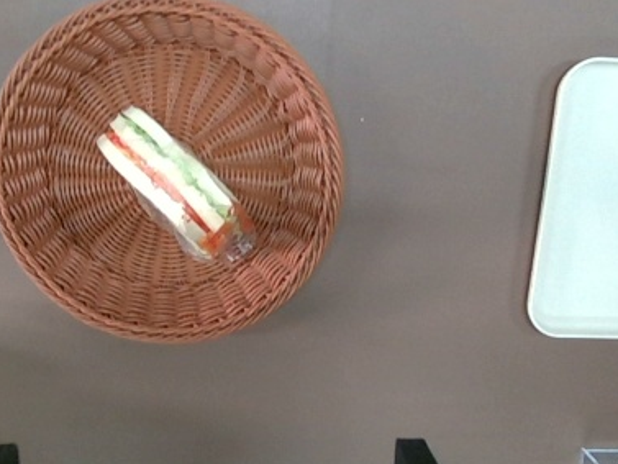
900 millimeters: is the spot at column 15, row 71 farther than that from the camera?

No.

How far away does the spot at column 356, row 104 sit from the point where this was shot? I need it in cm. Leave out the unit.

57.7

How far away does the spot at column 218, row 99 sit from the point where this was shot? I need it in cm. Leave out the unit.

54.9

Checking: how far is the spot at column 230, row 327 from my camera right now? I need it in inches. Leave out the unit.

21.8

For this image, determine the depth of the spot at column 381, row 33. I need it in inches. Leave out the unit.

22.2

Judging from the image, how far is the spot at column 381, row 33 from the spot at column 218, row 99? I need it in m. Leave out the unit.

0.155

